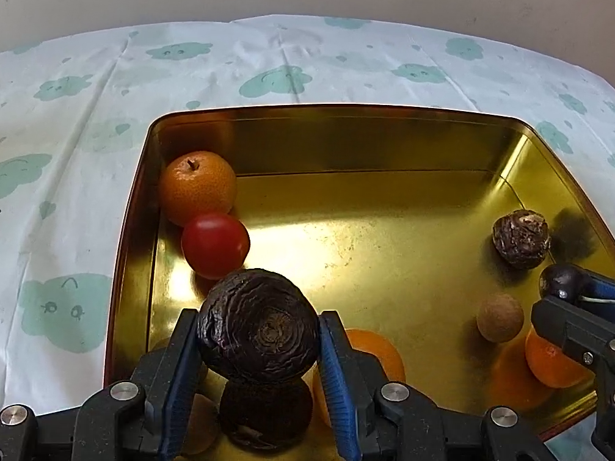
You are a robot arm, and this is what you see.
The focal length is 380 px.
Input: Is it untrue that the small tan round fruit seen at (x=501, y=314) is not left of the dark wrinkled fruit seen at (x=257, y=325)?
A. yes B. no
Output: B.
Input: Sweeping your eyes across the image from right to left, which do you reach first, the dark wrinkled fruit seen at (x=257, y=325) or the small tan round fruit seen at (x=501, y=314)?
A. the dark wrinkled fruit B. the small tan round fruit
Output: B.
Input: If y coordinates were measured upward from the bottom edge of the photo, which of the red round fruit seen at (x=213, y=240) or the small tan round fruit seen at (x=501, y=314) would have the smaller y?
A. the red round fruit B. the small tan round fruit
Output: B.
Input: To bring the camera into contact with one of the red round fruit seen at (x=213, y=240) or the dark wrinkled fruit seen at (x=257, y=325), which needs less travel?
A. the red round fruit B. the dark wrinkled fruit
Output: B.
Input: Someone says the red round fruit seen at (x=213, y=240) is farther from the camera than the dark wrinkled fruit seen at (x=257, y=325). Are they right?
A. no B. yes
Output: B.
